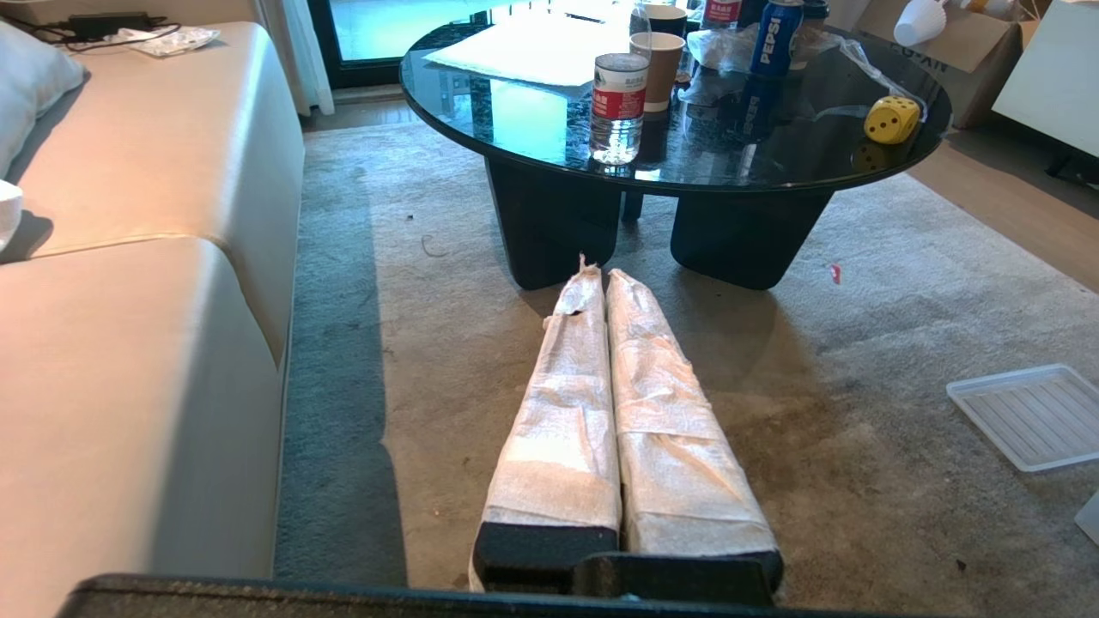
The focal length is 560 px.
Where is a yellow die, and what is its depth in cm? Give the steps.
Location: (894, 118)
Edge pixels: (868, 114), (917, 127)
Span in pixels = √((917 − 868)² + (127 − 114)²) = 51 px
Actual span ≈ 6.6 cm
Distance from the camera = focal length × actual span / span in pixels = 560 × 6.6 / 51 = 72.5 cm
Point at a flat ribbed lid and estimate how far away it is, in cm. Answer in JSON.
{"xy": [1026, 415], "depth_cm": 97.8}
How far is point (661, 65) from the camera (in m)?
0.789
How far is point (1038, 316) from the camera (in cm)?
117.3
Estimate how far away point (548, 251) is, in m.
1.146
